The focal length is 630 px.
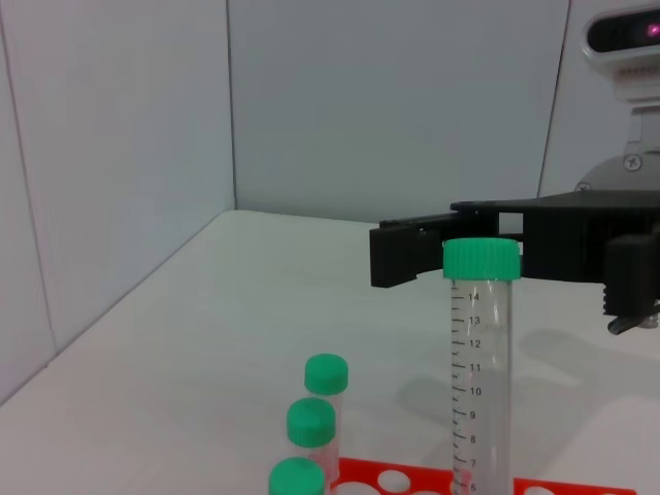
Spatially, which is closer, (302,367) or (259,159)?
(302,367)

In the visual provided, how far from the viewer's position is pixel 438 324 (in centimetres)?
56.7

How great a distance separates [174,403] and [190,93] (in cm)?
34.8

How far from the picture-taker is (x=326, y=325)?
0.557 meters

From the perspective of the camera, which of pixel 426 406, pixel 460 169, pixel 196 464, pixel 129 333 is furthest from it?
pixel 460 169

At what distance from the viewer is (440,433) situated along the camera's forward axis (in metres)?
0.433

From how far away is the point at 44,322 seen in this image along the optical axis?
1.571 feet

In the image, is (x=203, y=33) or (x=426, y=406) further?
(x=203, y=33)

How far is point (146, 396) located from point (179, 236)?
263 mm

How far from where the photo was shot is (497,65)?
0.695m

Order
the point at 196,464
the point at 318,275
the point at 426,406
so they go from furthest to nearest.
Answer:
the point at 318,275
the point at 426,406
the point at 196,464

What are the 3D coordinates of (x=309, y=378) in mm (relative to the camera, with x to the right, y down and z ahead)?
(-6, 60, 293)

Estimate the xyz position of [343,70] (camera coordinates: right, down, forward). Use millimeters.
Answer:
(24, -209, 731)

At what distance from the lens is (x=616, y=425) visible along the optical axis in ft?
1.472

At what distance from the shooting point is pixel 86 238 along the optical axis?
0.515 m

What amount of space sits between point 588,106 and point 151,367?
1.740ft

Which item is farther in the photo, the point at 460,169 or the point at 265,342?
the point at 460,169

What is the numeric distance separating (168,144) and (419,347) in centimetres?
31.7

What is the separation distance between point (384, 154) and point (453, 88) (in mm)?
110

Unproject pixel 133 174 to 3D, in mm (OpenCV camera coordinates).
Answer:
(-172, -69, 573)

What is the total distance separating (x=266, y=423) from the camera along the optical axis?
0.433m

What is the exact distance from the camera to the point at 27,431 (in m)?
0.417

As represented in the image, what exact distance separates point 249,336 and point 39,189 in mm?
200
